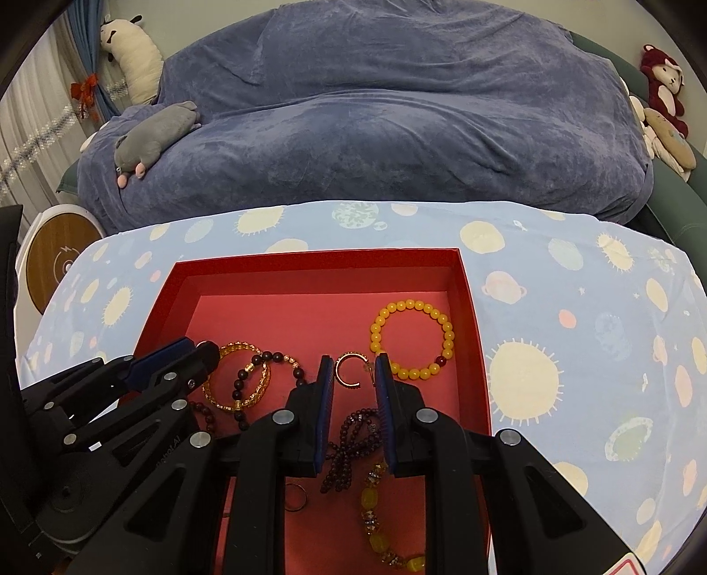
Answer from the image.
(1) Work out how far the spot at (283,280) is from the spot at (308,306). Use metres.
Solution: 0.029 meters
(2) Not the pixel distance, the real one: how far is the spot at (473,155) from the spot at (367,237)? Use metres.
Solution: 0.524 meters
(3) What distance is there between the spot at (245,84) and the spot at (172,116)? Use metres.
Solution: 0.343 meters
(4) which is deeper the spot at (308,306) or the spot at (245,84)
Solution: the spot at (245,84)
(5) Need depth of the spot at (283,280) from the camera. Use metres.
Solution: 0.220 meters
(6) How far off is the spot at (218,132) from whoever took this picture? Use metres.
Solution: 0.757 meters
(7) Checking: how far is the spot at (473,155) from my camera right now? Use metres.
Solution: 0.584 meters
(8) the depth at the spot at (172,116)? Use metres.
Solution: 0.755 meters
